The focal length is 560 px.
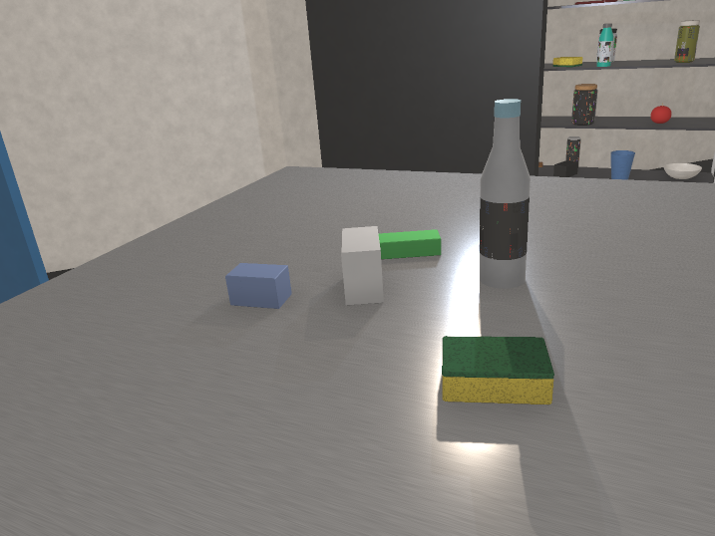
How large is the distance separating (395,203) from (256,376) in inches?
22.92

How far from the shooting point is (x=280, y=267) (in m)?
0.74

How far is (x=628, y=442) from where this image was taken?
46.2 centimetres

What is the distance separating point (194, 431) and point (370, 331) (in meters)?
0.23

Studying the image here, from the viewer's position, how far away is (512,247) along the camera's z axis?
2.316 feet

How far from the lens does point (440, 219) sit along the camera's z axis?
38.89 inches

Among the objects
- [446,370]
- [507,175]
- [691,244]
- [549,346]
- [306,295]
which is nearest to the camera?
[446,370]

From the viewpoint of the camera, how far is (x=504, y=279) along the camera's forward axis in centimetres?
72.4

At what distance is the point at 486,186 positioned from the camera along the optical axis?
0.69 m

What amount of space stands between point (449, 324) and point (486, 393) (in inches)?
5.92

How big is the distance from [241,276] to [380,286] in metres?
0.18

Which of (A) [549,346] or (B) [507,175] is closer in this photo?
(A) [549,346]

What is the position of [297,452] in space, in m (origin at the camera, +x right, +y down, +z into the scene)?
(-0.051, 0.157, 0.480)

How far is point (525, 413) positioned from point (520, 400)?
1.4 cm

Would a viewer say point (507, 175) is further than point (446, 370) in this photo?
Yes

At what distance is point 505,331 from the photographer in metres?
0.63

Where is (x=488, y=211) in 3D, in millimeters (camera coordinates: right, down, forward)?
(162, -70, 699)

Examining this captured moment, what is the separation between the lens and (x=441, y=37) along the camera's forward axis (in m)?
1.90

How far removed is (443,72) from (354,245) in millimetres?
1428

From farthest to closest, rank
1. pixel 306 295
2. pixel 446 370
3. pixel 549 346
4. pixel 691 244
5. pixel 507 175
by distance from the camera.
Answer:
1. pixel 691 244
2. pixel 306 295
3. pixel 507 175
4. pixel 549 346
5. pixel 446 370

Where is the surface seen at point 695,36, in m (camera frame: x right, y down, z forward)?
(1.153, -0.791, 1.927)

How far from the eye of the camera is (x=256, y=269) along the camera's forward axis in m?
0.74
